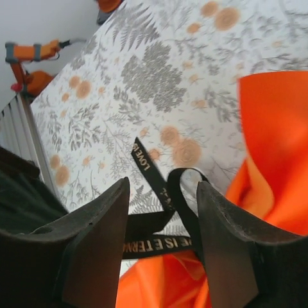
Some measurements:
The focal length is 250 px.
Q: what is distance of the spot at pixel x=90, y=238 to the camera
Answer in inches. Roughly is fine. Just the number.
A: 3
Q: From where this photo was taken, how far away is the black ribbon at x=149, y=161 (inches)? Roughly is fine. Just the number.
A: 16
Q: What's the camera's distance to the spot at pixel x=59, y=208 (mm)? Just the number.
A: 203
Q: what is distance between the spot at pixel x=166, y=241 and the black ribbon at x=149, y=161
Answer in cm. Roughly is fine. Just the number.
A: 16
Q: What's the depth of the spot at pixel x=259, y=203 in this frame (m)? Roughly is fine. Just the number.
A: 0.26
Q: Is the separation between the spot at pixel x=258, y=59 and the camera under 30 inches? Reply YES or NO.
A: YES.
